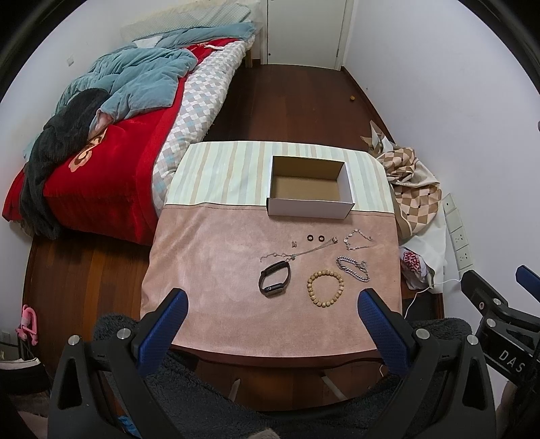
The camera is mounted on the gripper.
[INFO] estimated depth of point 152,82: 22.1 inches
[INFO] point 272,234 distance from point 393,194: 24.7 inches
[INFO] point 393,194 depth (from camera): 29.9 inches
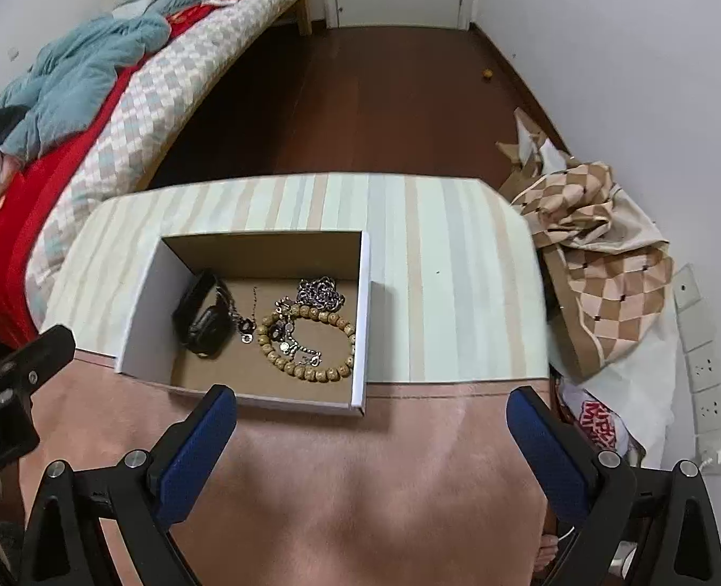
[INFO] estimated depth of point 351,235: 9.0 inches
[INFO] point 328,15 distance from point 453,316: 87.7 inches
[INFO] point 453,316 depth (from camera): 10.5 inches
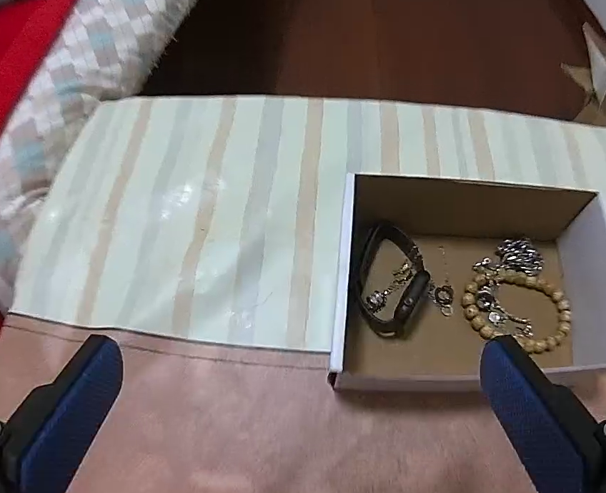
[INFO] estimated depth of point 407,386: 9.3 inches
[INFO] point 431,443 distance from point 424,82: 36.7 inches
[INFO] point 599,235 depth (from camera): 9.5 inches
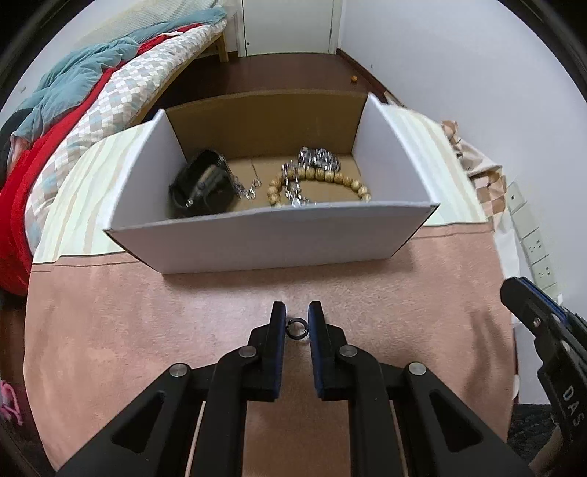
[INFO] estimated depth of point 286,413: 4.5 inches
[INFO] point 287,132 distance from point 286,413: 8.5 inches
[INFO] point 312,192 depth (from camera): 7.2 inches
